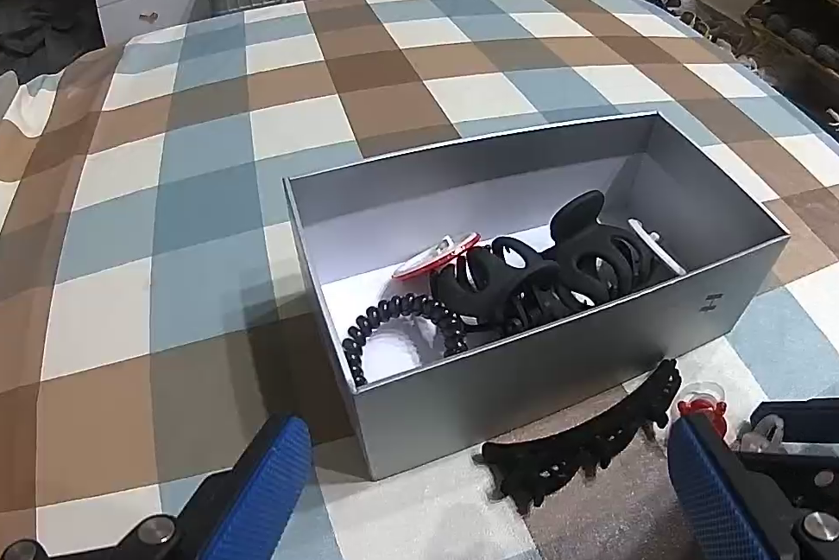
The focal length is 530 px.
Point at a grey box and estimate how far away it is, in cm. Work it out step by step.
Pixel: (360, 217)
Opposite edges: (504, 133), (591, 395)
Apparent span = √((591 − 504)² + (395 − 133)²) = 276 px
Real span ≈ 11.4 cm
Depth = focal length × real span ÷ apparent span = 530 × 11.4 ÷ 276 = 21.9 cm
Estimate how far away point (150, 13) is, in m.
1.111
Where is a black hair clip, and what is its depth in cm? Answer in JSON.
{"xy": [528, 470], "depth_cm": 17.8}
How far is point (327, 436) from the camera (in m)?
0.188
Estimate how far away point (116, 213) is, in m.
0.254
